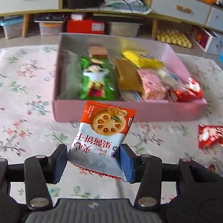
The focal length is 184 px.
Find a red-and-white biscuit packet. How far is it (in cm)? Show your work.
Pixel: (103, 136)
Edges: (93, 172), (107, 105)
Span in pixels = √((107 - 93)² + (172 - 105)²) = 68 px
True span ≈ 5.9 cm
Depth = focal length · true span / span in pixels = 184 · 5.9 / 68 = 16.0 cm
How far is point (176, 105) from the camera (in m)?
0.260
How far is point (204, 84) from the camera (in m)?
0.379
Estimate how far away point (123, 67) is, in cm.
31.1
